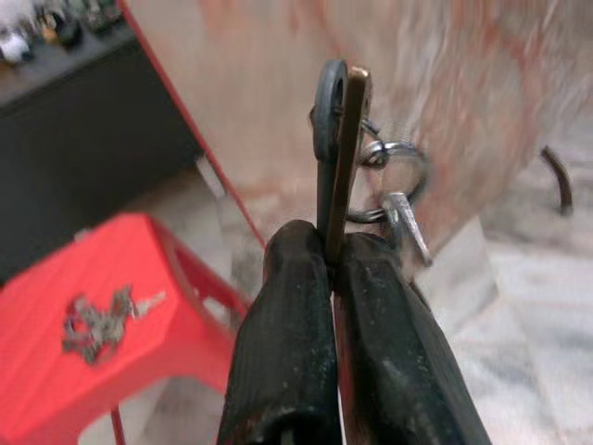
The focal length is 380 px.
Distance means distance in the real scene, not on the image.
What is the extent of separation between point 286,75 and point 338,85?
27.3 cm

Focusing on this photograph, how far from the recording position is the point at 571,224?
0.899 metres

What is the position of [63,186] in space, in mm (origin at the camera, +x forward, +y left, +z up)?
(899, 565, 88)

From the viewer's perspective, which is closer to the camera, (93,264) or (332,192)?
(332,192)

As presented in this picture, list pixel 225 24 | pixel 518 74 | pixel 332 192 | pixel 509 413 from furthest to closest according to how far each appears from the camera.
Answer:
1. pixel 509 413
2. pixel 518 74
3. pixel 225 24
4. pixel 332 192

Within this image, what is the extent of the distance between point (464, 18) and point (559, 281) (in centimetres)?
66.8

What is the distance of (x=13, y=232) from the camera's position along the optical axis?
90.1 cm

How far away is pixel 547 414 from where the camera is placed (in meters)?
0.692

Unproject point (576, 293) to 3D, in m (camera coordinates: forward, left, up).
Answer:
(0.806, -0.604, -0.152)

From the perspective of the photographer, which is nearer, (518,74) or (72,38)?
(518,74)

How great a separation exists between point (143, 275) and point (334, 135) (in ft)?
1.749

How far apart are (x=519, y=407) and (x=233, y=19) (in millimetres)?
812

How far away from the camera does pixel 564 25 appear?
58.0 cm

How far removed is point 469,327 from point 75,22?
3.850 ft

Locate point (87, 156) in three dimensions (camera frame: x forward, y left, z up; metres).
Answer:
(0.887, 0.500, 0.159)

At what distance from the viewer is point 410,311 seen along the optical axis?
2.46 inches

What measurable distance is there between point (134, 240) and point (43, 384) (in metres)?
0.228

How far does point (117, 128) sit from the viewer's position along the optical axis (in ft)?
2.894

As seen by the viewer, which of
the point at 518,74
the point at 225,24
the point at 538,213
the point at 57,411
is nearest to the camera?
the point at 225,24

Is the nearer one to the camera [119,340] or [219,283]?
[119,340]

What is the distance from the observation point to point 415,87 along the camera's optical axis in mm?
438

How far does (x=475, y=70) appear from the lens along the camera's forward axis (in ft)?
1.615

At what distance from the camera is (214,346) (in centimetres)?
51.8
